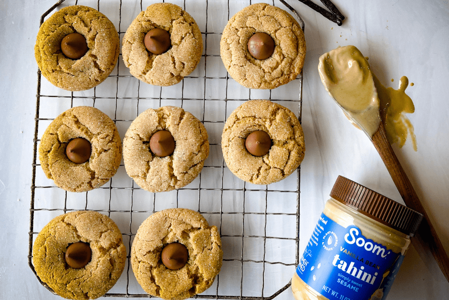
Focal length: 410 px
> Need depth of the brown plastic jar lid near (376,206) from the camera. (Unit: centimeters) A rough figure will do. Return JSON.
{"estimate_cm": 28}
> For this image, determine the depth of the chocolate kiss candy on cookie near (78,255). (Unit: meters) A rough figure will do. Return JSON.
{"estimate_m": 0.32}
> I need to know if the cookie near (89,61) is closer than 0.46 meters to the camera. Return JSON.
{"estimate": true}
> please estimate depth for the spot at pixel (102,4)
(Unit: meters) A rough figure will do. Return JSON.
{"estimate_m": 0.36}
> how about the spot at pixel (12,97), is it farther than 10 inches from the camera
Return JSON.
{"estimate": true}
